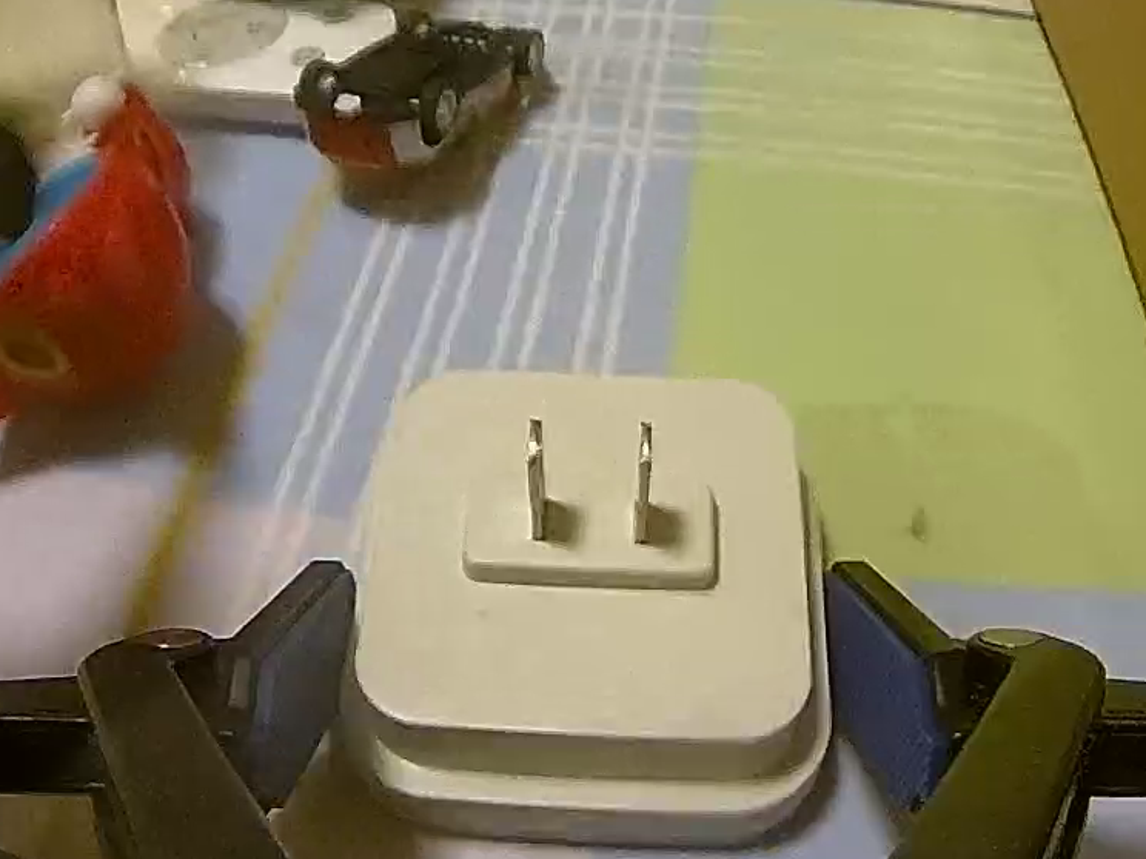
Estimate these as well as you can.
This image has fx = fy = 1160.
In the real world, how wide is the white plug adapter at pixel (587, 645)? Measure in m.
0.050
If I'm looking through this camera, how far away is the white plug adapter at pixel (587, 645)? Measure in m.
0.119
